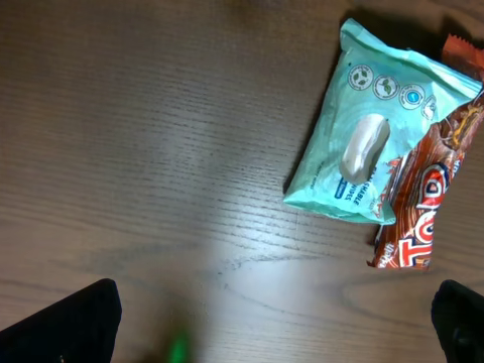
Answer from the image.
[request] If paint floods the photo upward from the bottom, does the red-brown candy bar stay clear of it longer than the mint-green snack packet at (374,127)?
[reply] No.
[request] If this photo were mirrored side-to-side, on which side of centre would the red-brown candy bar be: right or left?
[reply] Left.
[request] Does the red-brown candy bar fall inside the left half of the frame?
[reply] No.
